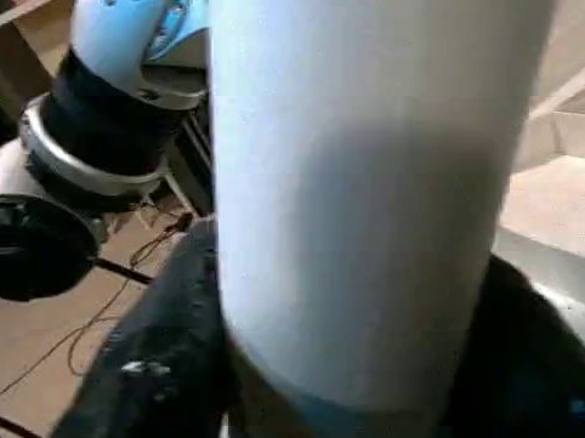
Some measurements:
> Straight-line distance, the surface at x=395, y=416 to the spot at x=369, y=163? Report lengths in centimeters. Number only.
4.3
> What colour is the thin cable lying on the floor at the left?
The cable looks black.
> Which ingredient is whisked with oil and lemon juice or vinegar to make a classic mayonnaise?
Egg yolk
> Tell me how far into the scene the surface at x=524, y=340 sits, measured from the camera. Report lengths in centimeters. Number only.
7.1
> does the surface at x=395, y=416 sit further than 10 cm away from the lens
No.
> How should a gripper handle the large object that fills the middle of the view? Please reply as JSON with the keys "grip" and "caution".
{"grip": "Hold it by opposite sides with even, moderate pressure", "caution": "Keep it upright and avoid squeezing hard, since it may be hollow or slippery"}
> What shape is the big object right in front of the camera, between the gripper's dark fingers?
Roughly a cylinder
> depth of the spot at x=369, y=163
Report lengths in centimeters. Number only.
5.7
